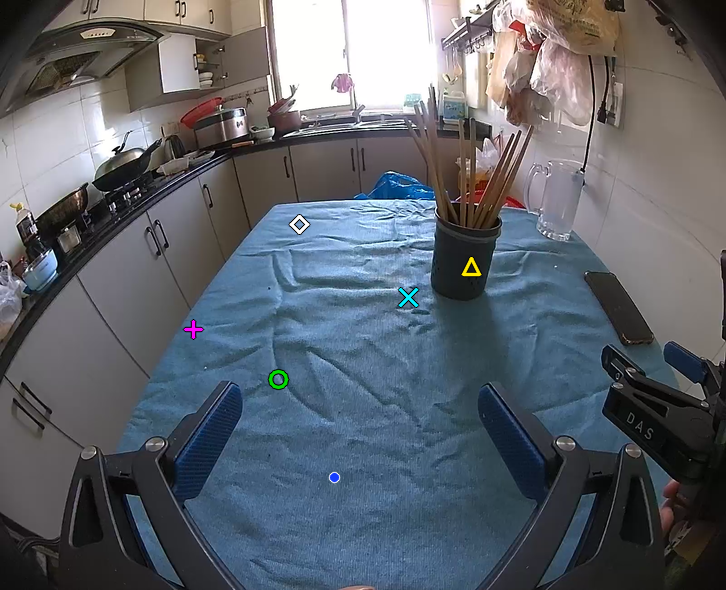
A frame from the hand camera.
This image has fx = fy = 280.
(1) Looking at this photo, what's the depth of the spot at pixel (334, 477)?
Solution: 7.5 in
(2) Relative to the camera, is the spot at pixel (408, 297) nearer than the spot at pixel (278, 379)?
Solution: no
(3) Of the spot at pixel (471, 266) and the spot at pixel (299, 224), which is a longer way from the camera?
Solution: the spot at pixel (299, 224)
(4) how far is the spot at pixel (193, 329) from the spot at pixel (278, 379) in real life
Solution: 6.1 in
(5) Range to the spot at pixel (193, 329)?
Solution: 12.6 in
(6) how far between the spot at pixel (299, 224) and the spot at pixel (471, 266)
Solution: 14.0 in
